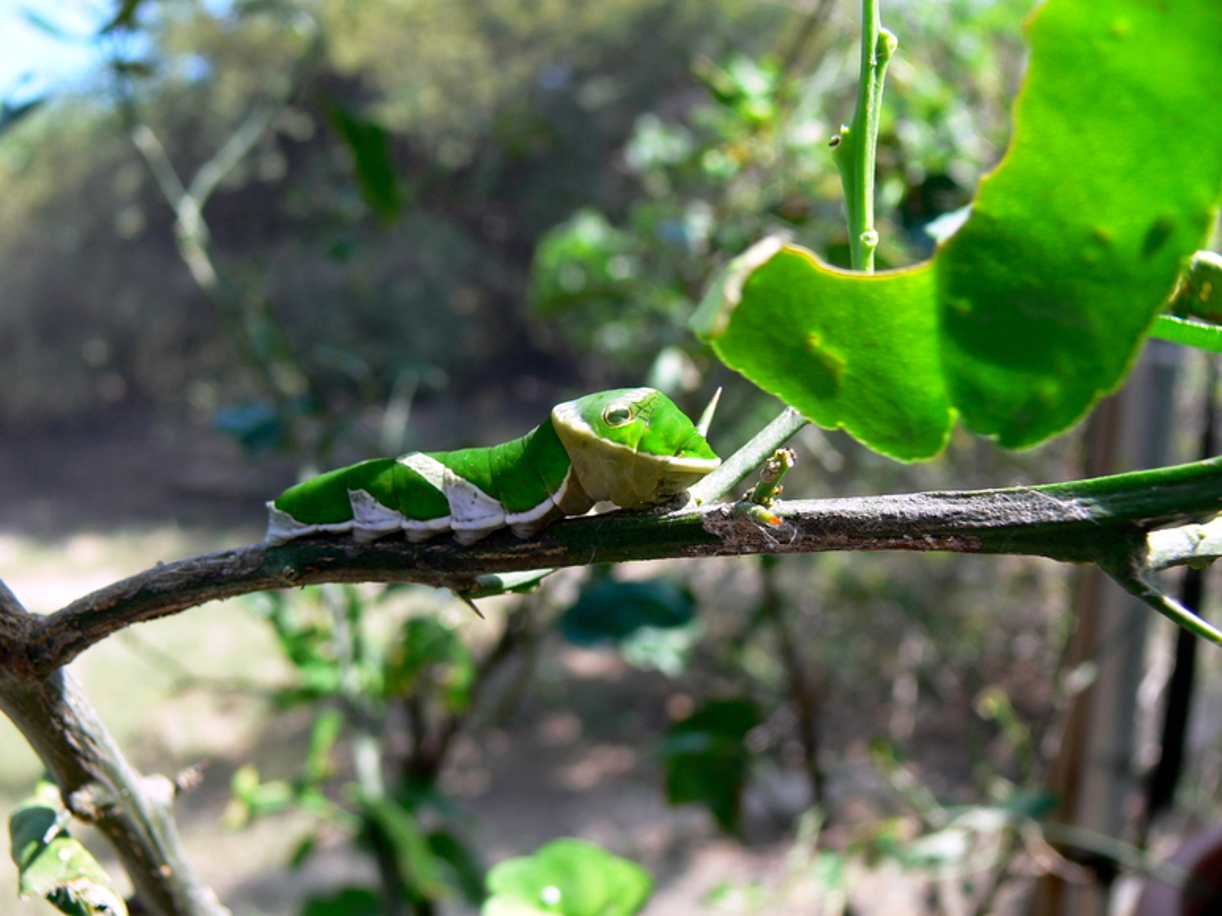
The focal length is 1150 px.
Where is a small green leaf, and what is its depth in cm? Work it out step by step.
Position in the image: (625, 610)
Edge pixels: (560, 621), (691, 598)
Apparent size = sqrt((691 - 560)^2 + (621 - 598)^2) = 133 px
Physical size: about 3.7 cm
Depth = focal length * physical size / apparent size = 1150 * 3.7 / 133 = 32.0 cm
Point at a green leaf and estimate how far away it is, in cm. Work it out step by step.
Position in the image: (711, 759)
Edge pixels: (704, 804), (721, 700)
Apparent size = sqrt((721 - 704)^2 + (804 - 700)^2) = 105 px
Physical size: about 3.3 cm
Depth = focal length * physical size / apparent size = 1150 * 3.3 / 105 = 36.1 cm
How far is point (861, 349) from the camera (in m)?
0.106
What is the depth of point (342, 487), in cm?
15.9
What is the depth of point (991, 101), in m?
0.471
